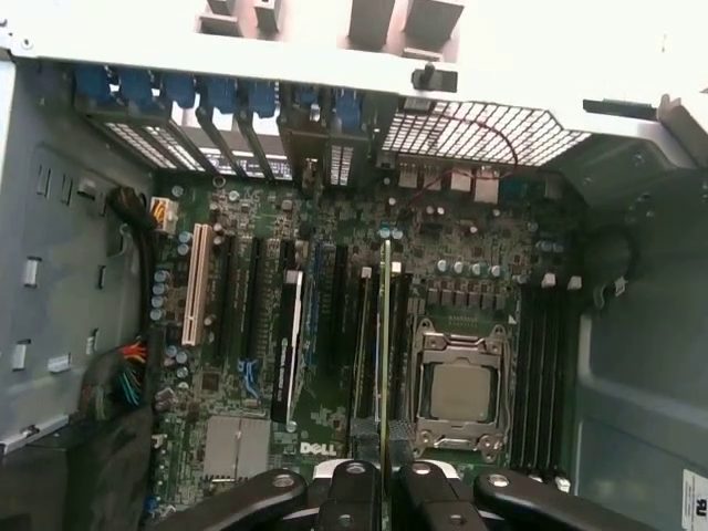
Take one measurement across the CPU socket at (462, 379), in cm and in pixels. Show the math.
Physical span ≈ 8.3 cm
Endpoints: (462, 336), (462, 449)
Span in the image = 449 - 336 = 113 px
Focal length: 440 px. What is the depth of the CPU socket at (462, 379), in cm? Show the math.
Distance from the camera = focal length * physical span / span in the image = 440 * 8.3 / 113 = 32.3 cm
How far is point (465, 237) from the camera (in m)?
0.335
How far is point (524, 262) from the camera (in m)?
0.336
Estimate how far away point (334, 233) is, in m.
0.330
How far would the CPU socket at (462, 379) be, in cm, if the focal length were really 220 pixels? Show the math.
Distance from the camera = focal length * physical span / span in the image = 220 * 8.3 / 113 = 16.2 cm
